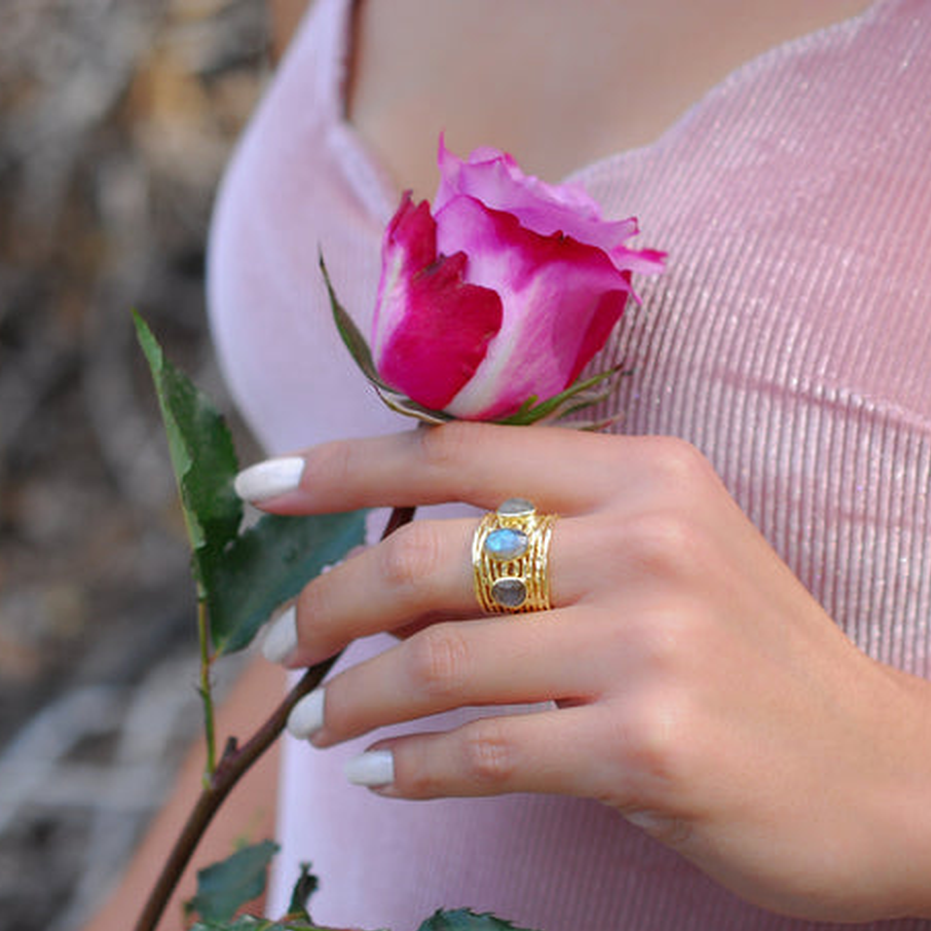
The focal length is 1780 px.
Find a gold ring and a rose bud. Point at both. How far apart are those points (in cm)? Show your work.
Gold ring: at (512, 560), depth: about 33.3 cm
Rose bud: at (496, 292), depth: about 31.6 cm
Gap across the image: about 4.8 cm
Depth gap = 33.3 - 31.6 = 1.7 cm
Distance = sqrt(gap across the image^2 + depth gap^2) = sqrt(4.8^2 + 1.7^2) = 5.1 cm
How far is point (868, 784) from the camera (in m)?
0.357
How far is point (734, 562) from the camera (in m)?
0.342
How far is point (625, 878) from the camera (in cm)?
43.0
